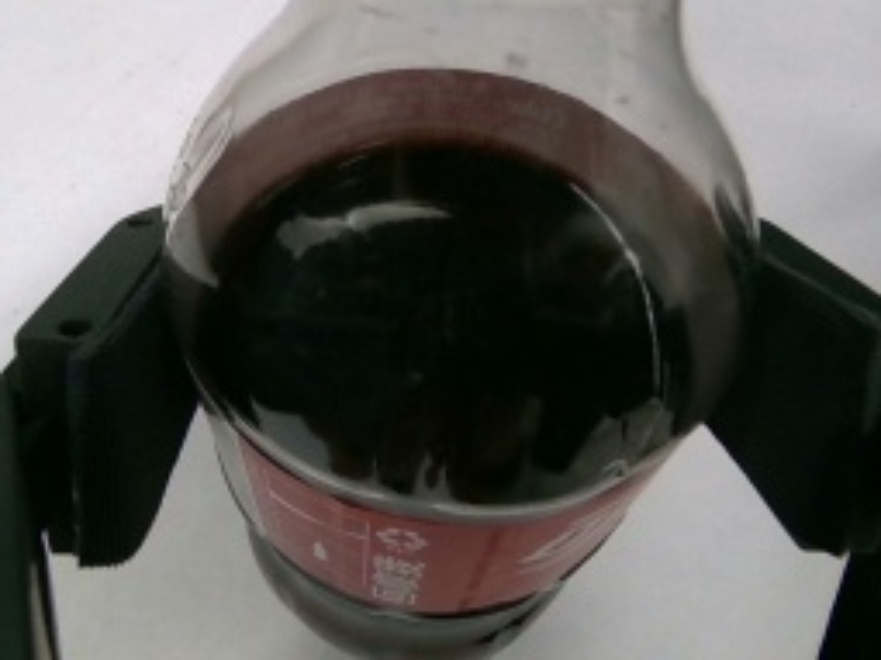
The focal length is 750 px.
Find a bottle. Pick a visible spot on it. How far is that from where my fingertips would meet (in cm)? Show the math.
Where the fingertips would meet: at (450, 259), depth ~ 11.2 cm
Bottle: at (461, 219), depth ~ 6.5 cm
Ahead = object depth - fingertip depth = 6.5 - 11.2 = -4.7 cm
Right of the fingertips ~ -0.3 cm
Down from the fingertips ~ -0.4 cm
Distance = sqrt(ahead**2 + right**2 + down**2) = sqrt((-4.7)**2 + (-0.3)**2 + (-0.4)**2) = 4.7 cm
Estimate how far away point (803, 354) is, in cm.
8.3
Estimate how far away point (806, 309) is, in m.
0.08
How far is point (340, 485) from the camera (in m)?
0.07
